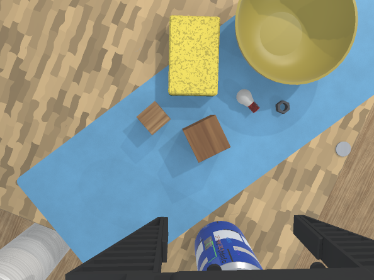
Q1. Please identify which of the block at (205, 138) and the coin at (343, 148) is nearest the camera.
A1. The block

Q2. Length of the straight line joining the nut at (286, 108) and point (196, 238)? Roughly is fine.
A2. 0.22 m

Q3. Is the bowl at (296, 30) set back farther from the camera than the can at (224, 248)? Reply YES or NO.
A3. YES

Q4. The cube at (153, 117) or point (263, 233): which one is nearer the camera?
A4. The cube at (153, 117)

